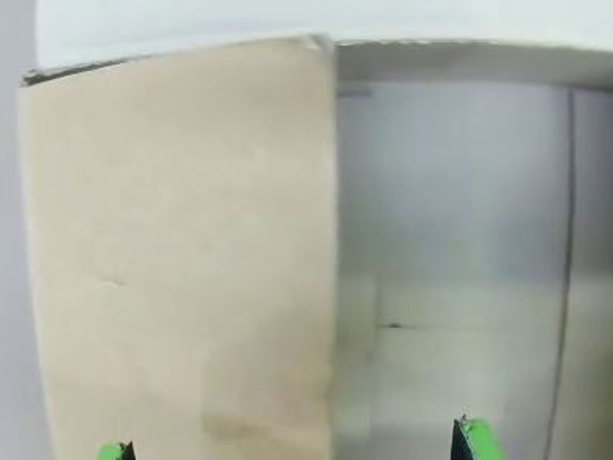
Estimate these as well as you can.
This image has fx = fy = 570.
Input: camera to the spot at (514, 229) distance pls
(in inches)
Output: 10.7 inches, roughly.
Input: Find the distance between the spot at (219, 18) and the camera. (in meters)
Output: About 0.178 meters.
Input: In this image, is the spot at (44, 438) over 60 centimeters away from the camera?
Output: nope
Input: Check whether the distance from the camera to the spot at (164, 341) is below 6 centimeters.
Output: nope
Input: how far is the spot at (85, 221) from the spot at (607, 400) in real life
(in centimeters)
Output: Roughly 27.7 centimeters in a straight line.
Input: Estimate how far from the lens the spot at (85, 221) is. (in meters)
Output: About 0.173 meters from the camera.
